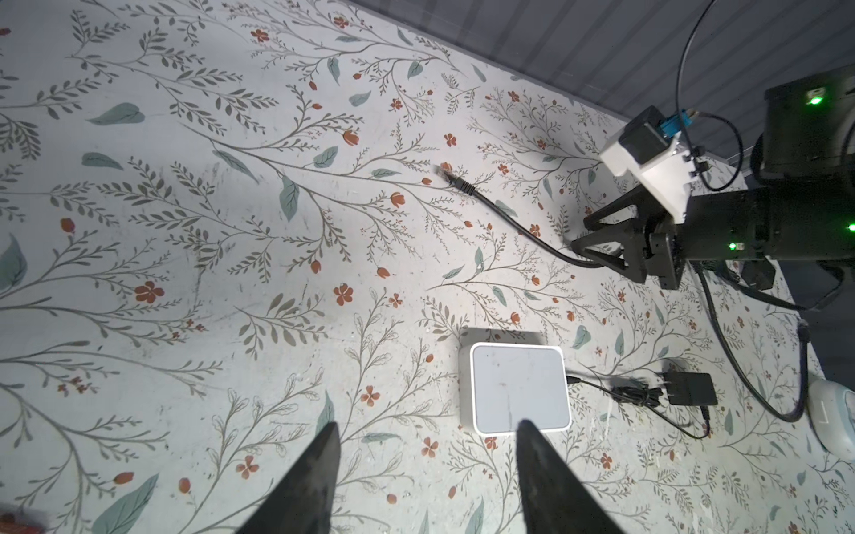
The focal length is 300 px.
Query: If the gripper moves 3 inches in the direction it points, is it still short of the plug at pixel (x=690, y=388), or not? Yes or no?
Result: Yes.
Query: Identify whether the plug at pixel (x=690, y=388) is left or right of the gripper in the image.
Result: right
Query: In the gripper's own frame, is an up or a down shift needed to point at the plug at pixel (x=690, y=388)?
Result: Down.
